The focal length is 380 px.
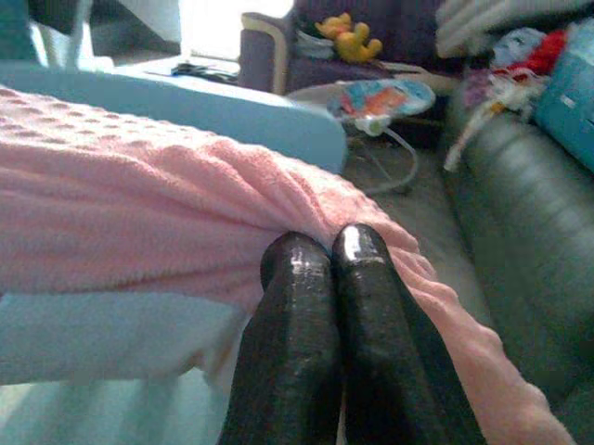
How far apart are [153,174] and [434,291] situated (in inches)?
3.50

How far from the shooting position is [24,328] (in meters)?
0.100

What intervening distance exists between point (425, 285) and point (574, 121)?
0.953 metres

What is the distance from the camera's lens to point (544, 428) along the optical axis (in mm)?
91

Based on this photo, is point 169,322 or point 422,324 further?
point 169,322

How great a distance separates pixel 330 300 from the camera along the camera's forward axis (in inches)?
2.65

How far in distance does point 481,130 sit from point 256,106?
96.2 cm

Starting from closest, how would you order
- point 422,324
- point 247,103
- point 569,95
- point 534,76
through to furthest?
1. point 422,324
2. point 247,103
3. point 569,95
4. point 534,76

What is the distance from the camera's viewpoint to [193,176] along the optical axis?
108mm

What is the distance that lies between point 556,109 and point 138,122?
1.031 metres

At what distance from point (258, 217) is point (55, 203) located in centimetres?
5.5

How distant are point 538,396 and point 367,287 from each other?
0.071 meters

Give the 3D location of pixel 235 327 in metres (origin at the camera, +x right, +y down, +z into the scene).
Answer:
(-0.017, 0.030, 0.105)

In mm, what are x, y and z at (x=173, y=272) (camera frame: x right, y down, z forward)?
(-34, 14, 103)

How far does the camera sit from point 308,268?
0.075 metres

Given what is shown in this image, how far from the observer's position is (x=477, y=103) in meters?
1.179

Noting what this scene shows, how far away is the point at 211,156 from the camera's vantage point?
11.2 cm

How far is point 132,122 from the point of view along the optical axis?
161 millimetres

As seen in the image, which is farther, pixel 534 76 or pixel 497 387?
pixel 534 76

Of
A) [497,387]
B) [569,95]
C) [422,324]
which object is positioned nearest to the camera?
[422,324]

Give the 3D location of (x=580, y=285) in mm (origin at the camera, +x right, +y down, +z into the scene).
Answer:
(468, 108, 611)

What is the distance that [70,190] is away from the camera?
0.341 ft

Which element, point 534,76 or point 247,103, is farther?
point 534,76
